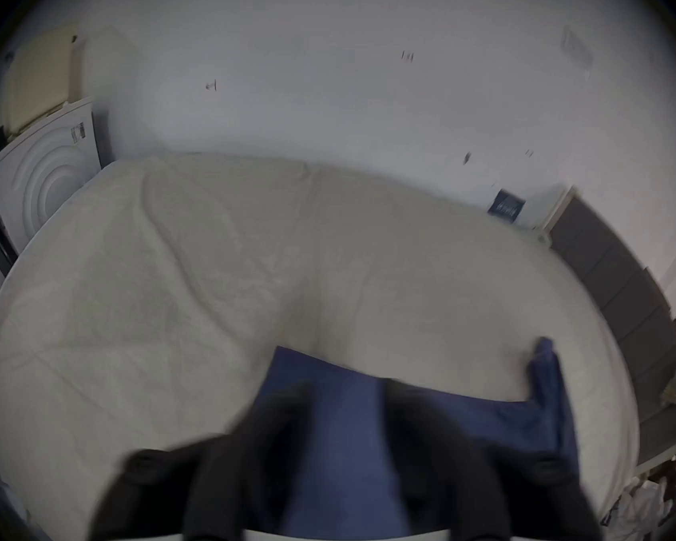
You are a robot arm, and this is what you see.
* **camera range to the surface at column 328, row 395:** 8.6 in
* **which farther the surface at column 352, row 243 vs the surface at column 181, row 372:** the surface at column 352, row 243
* **the surface at column 478, row 242 distance to camera:** 22.7 in
* **the surface at column 386, row 201 or the surface at column 237, row 208 in front:** the surface at column 237, row 208
* **the surface at column 478, row 242 → the surface at column 408, row 104 length:** 20.0 in
* **depth to the surface at column 408, row 104:** 24.2 in
* **the surface at column 237, row 208 to the surface at column 181, row 372 dist:** 13.6 in
